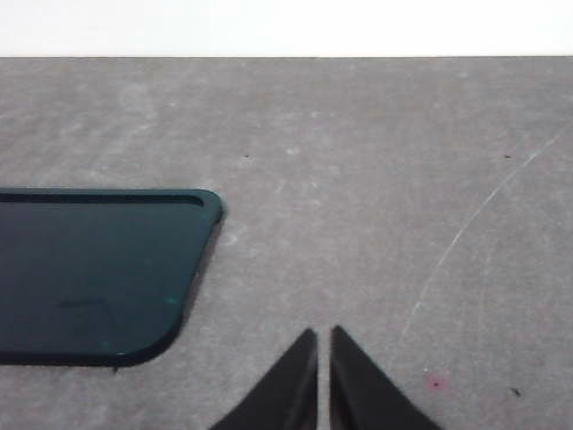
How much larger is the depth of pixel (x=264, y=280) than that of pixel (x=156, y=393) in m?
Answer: Estimated 0.062 m.
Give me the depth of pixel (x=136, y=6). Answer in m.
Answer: Approximately 0.667 m.
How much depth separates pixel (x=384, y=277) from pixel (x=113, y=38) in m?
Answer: Depth difference is 0.381 m.
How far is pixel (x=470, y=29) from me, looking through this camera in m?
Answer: Looks like 0.632 m.
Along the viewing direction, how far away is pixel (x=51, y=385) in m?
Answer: The depth is 0.261 m.
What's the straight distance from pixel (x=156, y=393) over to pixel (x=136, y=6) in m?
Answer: About 0.551 m apart.
